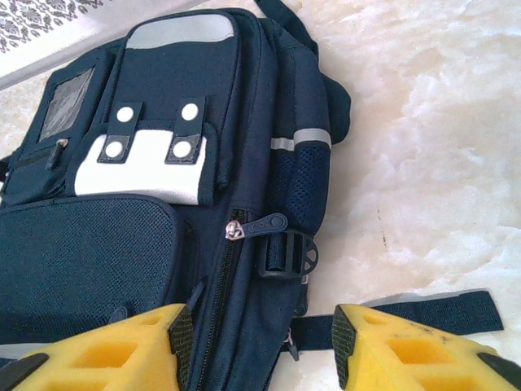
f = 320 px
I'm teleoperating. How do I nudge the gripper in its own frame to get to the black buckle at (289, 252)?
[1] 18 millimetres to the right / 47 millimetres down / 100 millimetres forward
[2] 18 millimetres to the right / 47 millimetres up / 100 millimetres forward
1
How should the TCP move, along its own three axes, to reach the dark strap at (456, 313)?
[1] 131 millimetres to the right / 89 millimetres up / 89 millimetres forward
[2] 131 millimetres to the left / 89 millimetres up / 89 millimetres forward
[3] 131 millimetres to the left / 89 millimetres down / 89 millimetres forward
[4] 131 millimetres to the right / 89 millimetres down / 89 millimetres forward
4
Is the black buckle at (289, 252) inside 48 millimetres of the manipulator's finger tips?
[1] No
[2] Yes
1
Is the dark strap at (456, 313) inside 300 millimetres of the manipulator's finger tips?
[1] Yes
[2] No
1
